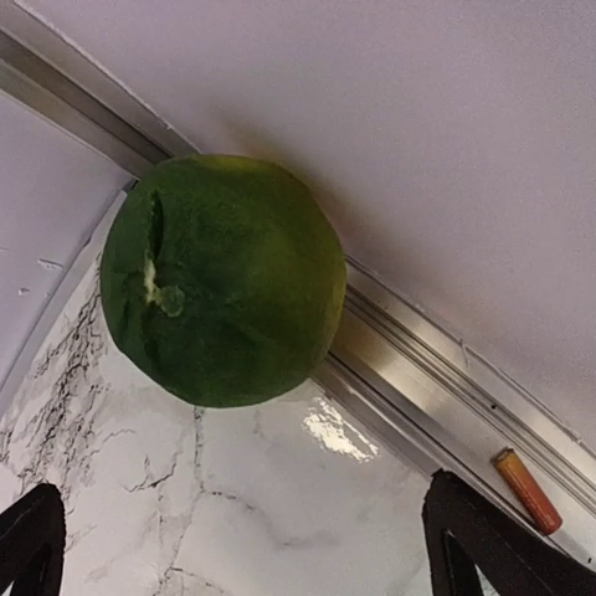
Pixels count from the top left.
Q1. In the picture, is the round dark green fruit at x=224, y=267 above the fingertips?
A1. Yes

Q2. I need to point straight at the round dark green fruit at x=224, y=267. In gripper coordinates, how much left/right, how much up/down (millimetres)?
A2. left by 4, then up by 50

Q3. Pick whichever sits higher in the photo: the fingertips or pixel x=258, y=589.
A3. The fingertips

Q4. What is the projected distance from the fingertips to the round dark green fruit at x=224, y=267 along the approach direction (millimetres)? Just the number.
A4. 30

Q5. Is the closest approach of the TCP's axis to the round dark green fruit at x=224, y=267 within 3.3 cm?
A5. No

